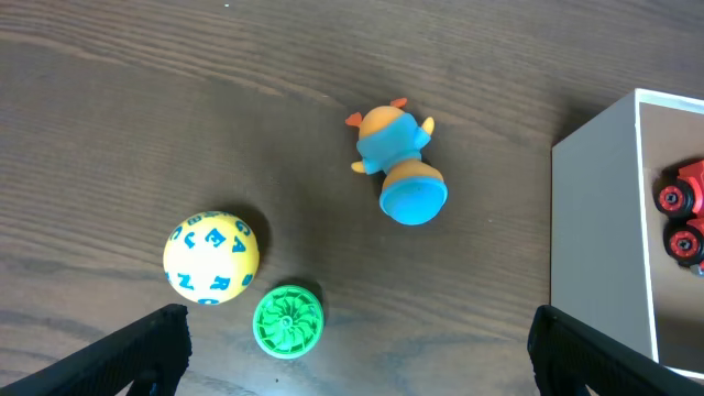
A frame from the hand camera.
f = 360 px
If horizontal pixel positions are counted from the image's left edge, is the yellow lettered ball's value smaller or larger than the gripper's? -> smaller
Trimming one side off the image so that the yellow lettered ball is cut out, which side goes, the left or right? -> left
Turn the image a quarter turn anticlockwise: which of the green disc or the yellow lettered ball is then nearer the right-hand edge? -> the green disc
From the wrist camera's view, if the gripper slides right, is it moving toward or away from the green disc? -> away from
